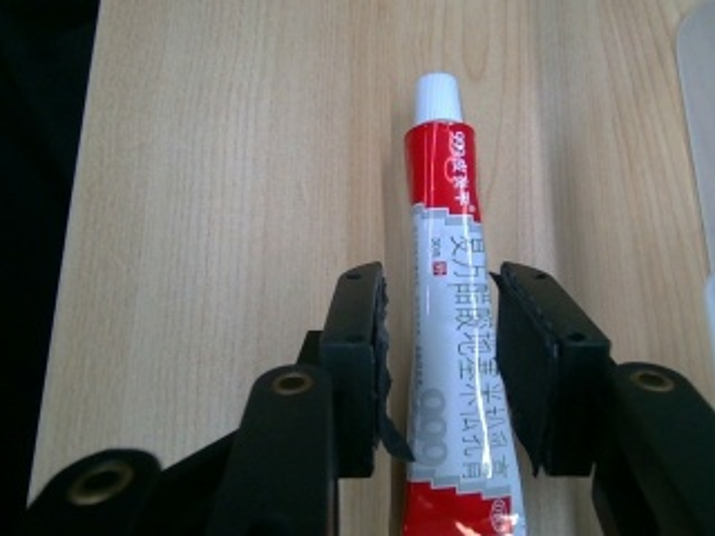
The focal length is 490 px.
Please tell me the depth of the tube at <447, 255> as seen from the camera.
5.0 in

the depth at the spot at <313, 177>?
6.1 in

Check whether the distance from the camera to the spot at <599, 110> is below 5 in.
No

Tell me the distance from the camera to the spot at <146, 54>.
6.5 in

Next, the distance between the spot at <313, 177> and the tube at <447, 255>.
2.1 in

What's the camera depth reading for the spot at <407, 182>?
5.5 in

